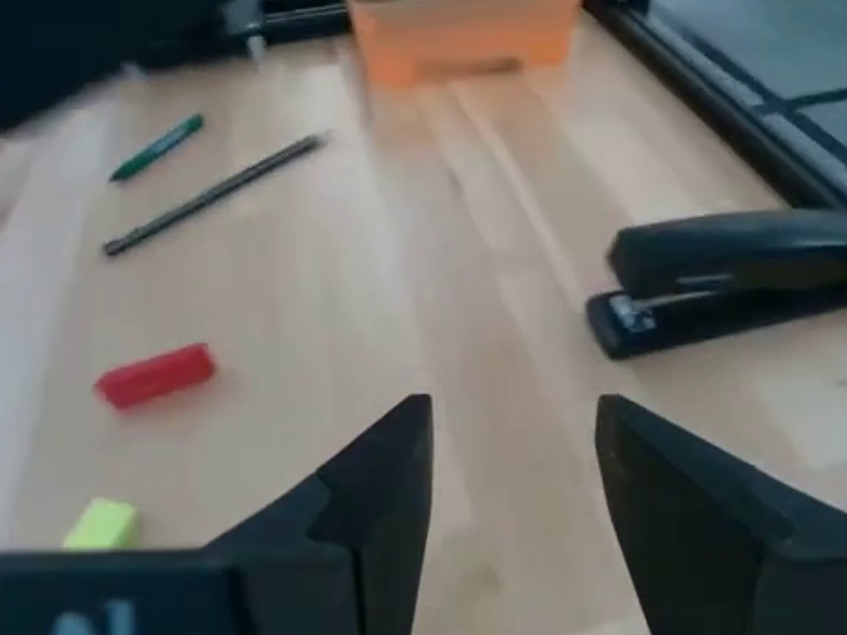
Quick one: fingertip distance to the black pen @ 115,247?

Around 13.3 in.

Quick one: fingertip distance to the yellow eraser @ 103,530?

Around 8.4 in.

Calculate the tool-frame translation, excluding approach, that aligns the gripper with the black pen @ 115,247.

Left 8.8 in; down 1.1 in.

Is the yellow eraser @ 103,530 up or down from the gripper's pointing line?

Down.

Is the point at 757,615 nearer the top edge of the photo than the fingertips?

No.

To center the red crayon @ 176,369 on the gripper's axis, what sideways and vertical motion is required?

Left 5.9 in; down 2.6 in.

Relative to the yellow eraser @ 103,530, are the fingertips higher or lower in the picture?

Higher.

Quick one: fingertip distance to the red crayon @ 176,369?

Around 9.0 in.

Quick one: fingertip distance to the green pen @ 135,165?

Around 16.0 in.

